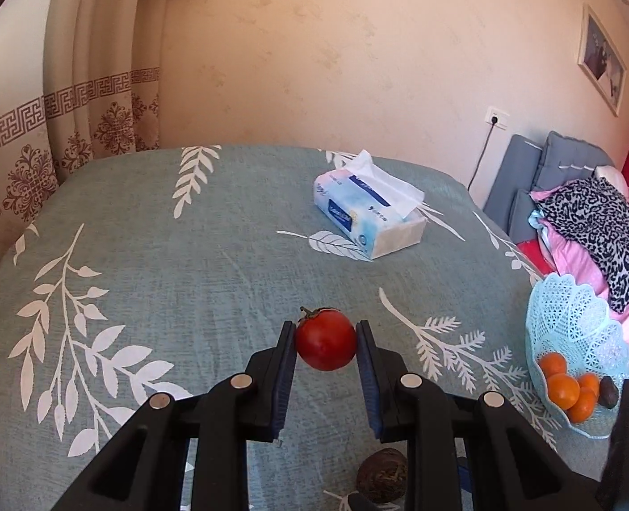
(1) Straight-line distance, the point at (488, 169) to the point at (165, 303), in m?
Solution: 1.613 m
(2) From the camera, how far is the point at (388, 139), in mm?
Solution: 1079 mm
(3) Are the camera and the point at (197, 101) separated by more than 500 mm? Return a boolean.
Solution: true
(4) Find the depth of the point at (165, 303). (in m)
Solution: 0.217 m
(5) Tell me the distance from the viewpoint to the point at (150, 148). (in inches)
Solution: 32.0 in
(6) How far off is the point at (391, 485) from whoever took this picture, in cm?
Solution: 12.2 cm
